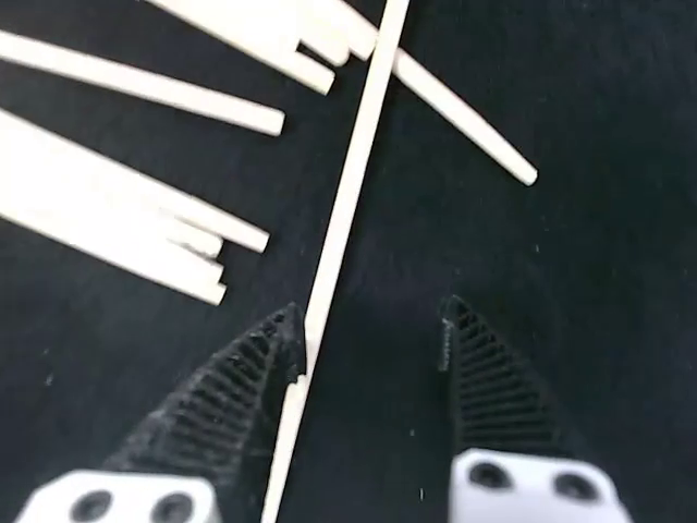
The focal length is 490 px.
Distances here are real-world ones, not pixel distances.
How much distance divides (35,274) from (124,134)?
45 millimetres

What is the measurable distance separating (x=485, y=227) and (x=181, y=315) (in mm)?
93

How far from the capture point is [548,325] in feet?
0.502

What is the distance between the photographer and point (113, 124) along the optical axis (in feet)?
0.445

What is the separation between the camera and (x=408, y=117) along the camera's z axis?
14.5cm

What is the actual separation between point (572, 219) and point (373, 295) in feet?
0.217

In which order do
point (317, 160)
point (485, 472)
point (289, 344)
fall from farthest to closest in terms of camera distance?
point (317, 160), point (289, 344), point (485, 472)

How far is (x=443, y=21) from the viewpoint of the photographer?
14.6 cm

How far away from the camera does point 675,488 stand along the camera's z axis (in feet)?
0.531

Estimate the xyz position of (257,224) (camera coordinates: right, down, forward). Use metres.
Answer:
(-0.024, -0.009, 0.141)

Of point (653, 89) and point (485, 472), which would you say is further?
point (653, 89)

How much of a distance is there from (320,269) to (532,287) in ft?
0.214

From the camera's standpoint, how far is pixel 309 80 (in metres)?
0.141

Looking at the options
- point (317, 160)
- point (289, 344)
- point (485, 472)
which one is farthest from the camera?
point (317, 160)

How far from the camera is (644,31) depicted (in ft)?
0.502

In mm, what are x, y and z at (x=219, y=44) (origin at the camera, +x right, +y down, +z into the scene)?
(-34, -59, 138)

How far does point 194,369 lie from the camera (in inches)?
5.54

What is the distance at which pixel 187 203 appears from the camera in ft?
0.448

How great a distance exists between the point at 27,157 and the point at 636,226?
17.8 cm

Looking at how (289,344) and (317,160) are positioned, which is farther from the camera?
(317,160)

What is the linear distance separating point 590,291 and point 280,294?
0.096 metres

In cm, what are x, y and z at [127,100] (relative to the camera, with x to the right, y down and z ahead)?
(-5.9, -4.2, 13.6)
